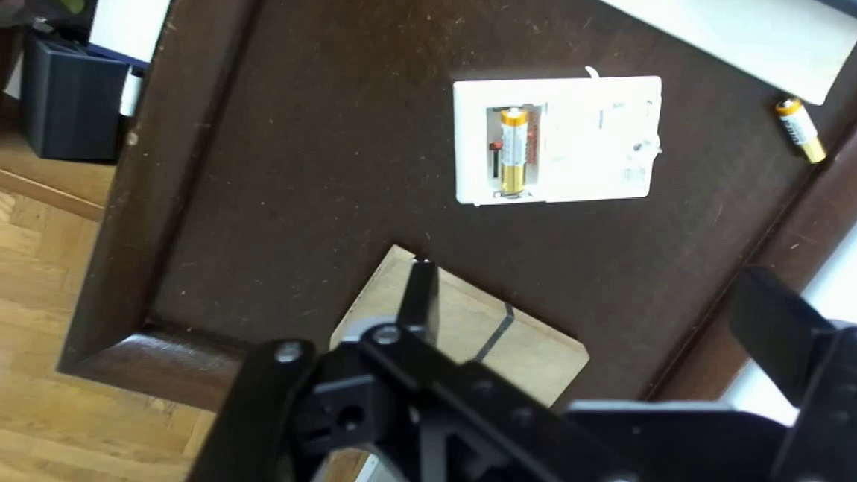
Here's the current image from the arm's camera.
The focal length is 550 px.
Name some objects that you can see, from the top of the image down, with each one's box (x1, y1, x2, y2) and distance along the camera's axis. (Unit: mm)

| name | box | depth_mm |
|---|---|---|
| black box | [21, 31, 128, 161] | 367 |
| white plastic battery device | [453, 68, 662, 206] | 331 |
| orange and white battery | [775, 97, 826, 164] | 359 |
| orange and white battery | [501, 107, 528, 197] | 297 |

